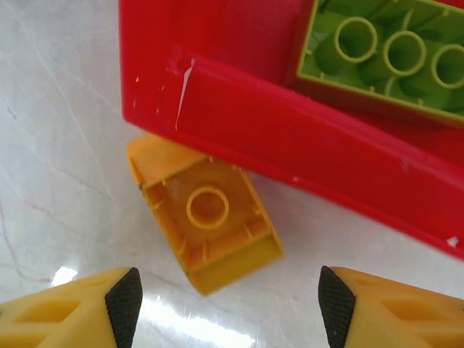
the red bin at pixel (290,138) left-right offset (centimeters; positive means left) ... -1.4
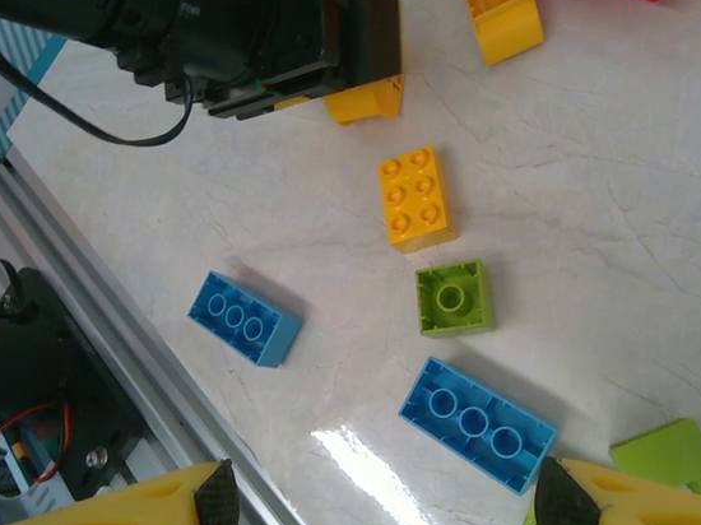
the green brick at pixel (454,298) left-right offset (centimeters; count left as positive) ... -3.5
